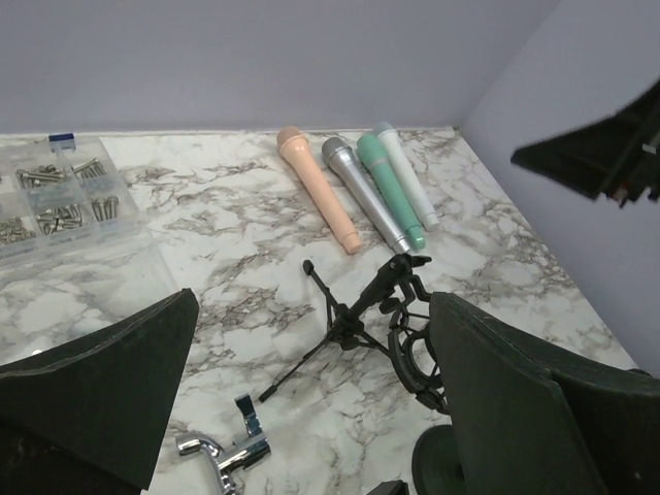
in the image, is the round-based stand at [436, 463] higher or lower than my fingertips lower
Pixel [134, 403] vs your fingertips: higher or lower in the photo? lower
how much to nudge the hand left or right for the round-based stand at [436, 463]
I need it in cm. right by 13
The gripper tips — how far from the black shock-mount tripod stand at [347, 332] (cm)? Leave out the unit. 32
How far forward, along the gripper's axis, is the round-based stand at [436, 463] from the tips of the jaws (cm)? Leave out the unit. 3
